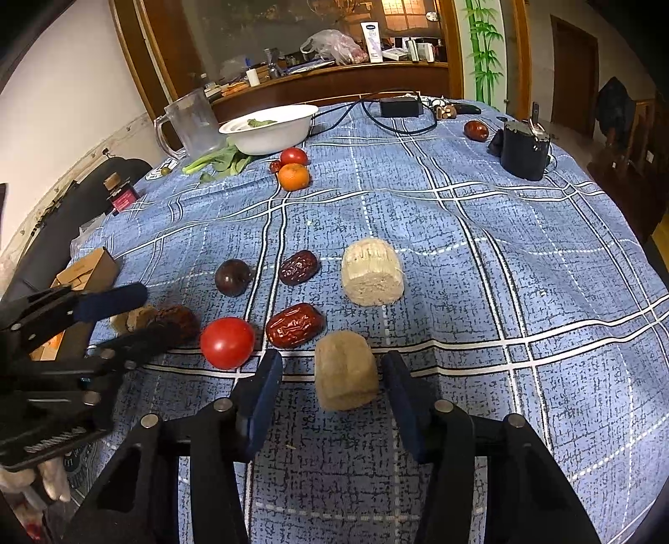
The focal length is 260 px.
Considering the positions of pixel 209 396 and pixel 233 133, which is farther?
pixel 233 133

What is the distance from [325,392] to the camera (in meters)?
0.106

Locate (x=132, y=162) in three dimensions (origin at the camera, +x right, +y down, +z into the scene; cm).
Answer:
(-106.0, -67.5, 94.0)

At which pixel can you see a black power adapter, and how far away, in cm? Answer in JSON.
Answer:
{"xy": [399, 108], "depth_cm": 35.4}

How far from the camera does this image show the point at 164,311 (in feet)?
0.502

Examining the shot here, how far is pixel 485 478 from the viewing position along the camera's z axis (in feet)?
0.251

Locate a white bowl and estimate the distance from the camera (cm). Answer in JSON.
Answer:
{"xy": [272, 132], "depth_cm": 28.8}

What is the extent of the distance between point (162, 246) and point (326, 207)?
0.195 meters

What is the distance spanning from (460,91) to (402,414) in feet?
3.071

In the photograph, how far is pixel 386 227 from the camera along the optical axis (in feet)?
0.608

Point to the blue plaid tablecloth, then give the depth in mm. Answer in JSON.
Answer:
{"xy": [480, 260], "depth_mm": 145}

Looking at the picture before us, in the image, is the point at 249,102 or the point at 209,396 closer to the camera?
the point at 209,396

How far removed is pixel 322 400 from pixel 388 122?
1.343ft

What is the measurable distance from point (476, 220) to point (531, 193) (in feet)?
0.294

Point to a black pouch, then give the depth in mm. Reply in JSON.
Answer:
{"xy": [524, 154], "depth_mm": 183}

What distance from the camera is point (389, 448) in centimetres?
9.9

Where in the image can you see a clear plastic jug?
[192, 121]

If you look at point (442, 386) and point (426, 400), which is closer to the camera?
point (426, 400)

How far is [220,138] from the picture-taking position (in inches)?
15.15

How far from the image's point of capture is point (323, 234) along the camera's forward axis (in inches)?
7.78

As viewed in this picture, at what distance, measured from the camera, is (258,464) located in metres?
0.104

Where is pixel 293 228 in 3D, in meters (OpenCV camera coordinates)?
(-0.031, -0.050, 0.209)
